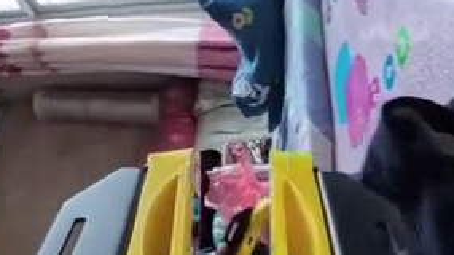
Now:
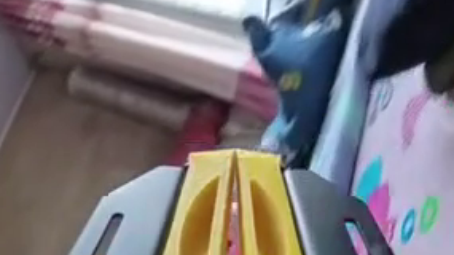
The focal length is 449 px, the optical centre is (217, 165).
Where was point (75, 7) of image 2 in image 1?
[20, 30]
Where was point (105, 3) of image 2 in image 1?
[49, 19]
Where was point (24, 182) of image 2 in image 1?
[20, 220]
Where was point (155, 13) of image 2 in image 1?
[100, 16]
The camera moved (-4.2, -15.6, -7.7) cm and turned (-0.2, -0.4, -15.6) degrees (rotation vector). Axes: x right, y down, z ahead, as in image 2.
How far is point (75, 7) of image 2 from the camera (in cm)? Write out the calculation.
Same point in image 1: (20, 30)
Lens distortion: too large to triangulate
Estimated depth ≈ 298.0 cm
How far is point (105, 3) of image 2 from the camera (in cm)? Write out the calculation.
Same point in image 1: (49, 19)
Lens distortion: too large to triangulate
Estimated depth ≈ 311.3 cm
